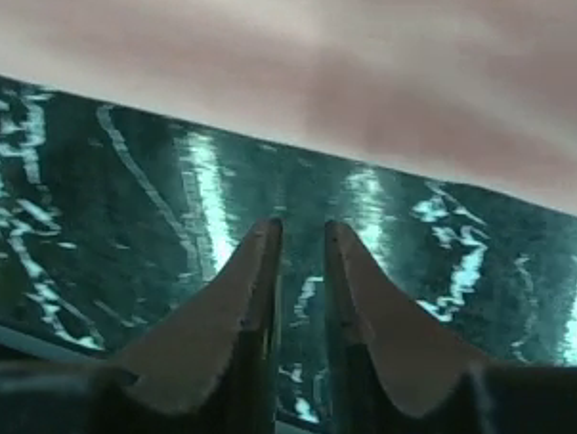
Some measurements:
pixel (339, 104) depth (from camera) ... 0.183 m
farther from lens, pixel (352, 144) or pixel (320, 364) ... pixel (320, 364)
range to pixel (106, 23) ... 0.197 m
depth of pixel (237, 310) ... 0.105 m
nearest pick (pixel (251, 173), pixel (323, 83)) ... pixel (323, 83)
